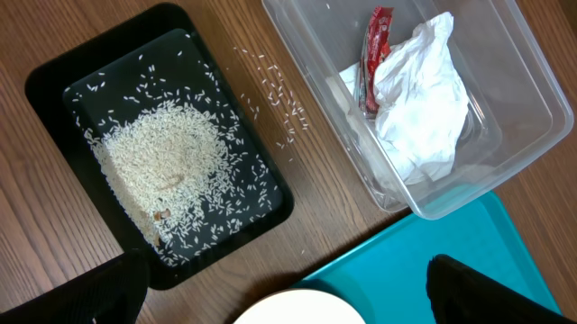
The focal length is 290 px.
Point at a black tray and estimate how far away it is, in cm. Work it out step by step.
Pixel: (147, 35)
Opposite edges: (96, 37), (224, 254)
Apparent size = sqrt((224 - 96)^2 + (254 - 37)^2) = 252 px
Physical size: about 28.6 cm
Depth = focal length * physical size / apparent size = 290 * 28.6 / 252 = 32.9 cm
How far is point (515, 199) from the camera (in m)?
0.392
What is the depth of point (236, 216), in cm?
35.3
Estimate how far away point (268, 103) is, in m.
0.358
